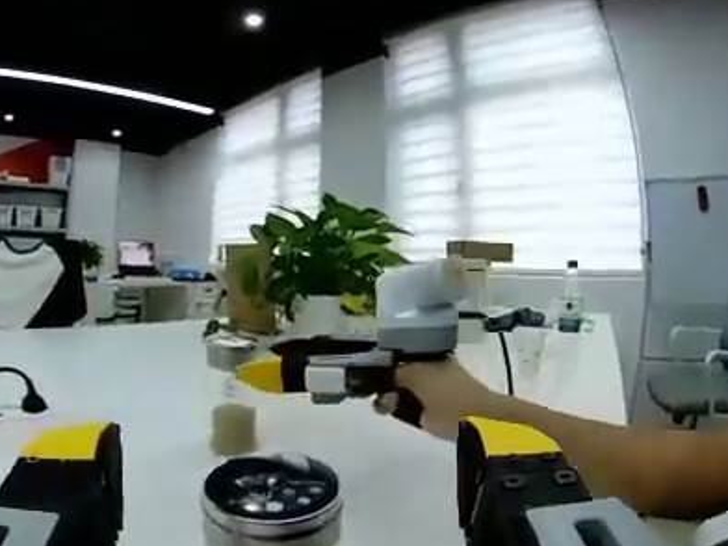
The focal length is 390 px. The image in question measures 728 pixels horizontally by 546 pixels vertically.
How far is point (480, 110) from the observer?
2.287 m

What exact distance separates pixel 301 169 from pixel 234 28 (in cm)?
139.7

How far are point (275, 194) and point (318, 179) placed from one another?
550 millimetres

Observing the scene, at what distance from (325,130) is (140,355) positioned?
2.716 m

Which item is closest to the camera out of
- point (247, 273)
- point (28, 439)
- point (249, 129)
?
point (28, 439)

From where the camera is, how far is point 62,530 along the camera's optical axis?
4.3 cm

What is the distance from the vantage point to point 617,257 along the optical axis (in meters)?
1.827

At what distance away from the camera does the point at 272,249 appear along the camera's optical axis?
989mm

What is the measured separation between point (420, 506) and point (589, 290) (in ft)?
6.478

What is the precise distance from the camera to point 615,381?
0.600 metres

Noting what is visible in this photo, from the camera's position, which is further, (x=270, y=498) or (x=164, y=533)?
(x=164, y=533)

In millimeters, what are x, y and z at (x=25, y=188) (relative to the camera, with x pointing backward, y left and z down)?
(-3249, 3963, -985)

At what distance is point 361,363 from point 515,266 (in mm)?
2119

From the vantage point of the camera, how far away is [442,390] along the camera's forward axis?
0.908 ft

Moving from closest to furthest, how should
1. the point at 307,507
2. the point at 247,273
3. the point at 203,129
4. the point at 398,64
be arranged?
the point at 307,507
the point at 247,273
the point at 398,64
the point at 203,129

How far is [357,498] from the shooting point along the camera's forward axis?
0.305m

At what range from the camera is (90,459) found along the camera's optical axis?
0.067 metres

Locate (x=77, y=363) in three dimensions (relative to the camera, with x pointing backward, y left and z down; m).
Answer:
(-0.565, 0.519, 0.178)

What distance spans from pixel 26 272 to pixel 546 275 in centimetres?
232.5

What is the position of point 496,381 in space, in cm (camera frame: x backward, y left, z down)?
(-66.0, -24.5, 19.4)

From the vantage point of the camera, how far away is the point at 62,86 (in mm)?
3027

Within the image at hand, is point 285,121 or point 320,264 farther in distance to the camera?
point 285,121

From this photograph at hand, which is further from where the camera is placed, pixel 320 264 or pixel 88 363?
pixel 320 264
